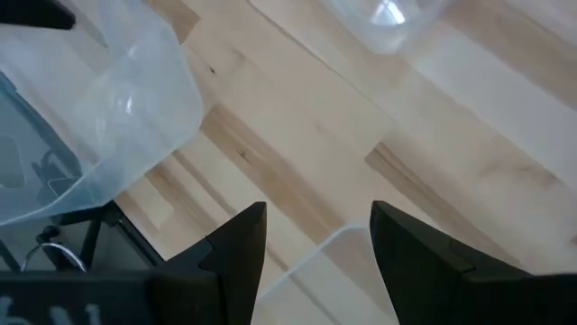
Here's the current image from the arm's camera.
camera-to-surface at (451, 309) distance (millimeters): 58
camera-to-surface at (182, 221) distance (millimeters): 324
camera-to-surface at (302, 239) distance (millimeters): 286
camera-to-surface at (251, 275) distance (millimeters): 85
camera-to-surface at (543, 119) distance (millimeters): 228
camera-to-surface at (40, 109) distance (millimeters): 382
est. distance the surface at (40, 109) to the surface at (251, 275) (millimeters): 448
